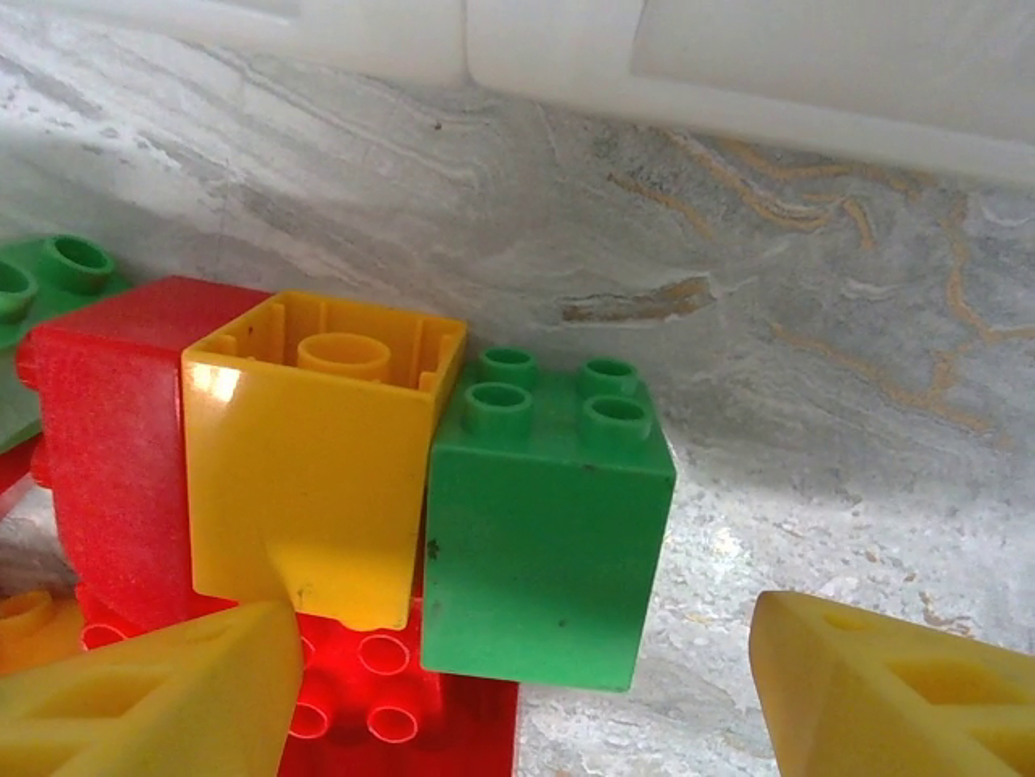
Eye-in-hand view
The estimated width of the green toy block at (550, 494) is 3 centimetres.
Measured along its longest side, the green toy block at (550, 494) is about 5 centimetres.
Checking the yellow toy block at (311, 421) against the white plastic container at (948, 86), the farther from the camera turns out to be the yellow toy block.
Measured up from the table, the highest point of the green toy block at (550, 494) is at 3 centimetres.
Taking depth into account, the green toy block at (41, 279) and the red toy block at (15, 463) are 4 centimetres apart.
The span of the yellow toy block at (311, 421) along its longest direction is 5 centimetres.
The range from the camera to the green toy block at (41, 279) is 9 centimetres.
